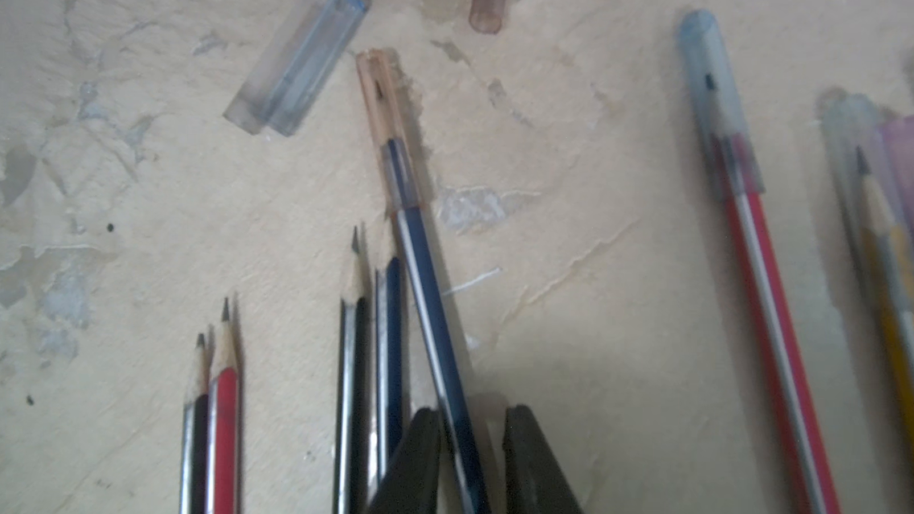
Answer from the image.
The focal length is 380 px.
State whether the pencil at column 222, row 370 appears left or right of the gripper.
left
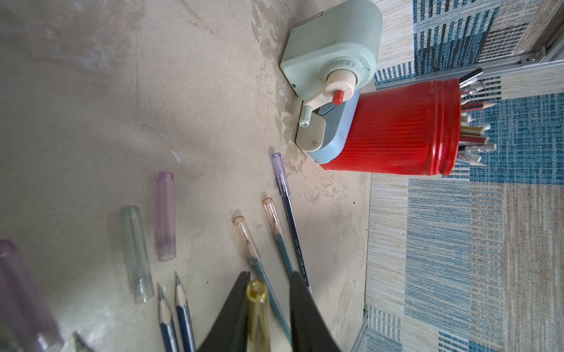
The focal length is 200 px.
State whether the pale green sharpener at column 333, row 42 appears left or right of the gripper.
right
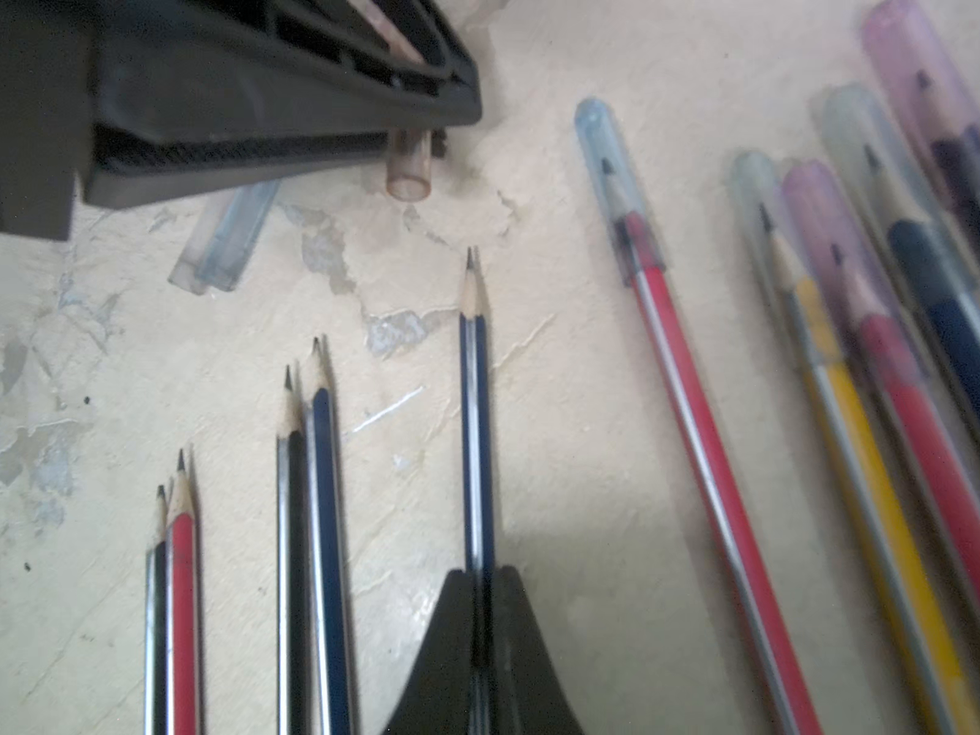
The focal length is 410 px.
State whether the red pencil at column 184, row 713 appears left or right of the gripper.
left
